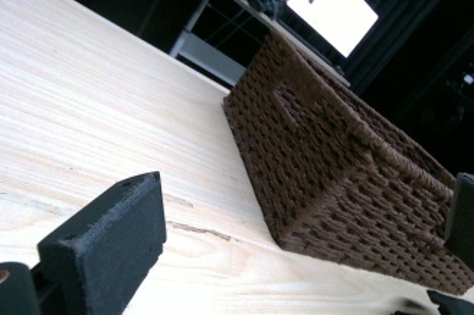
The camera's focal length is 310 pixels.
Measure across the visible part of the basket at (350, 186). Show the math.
Actual size ~ 43.4 cm
Opposite edges: (227, 97), (466, 288)
Size in pixels = sqrt((466 - 227)**2 + (288 - 97)**2) = 306 px
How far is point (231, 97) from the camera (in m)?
0.428
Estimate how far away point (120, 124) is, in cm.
26.2
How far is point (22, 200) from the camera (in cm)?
16.1
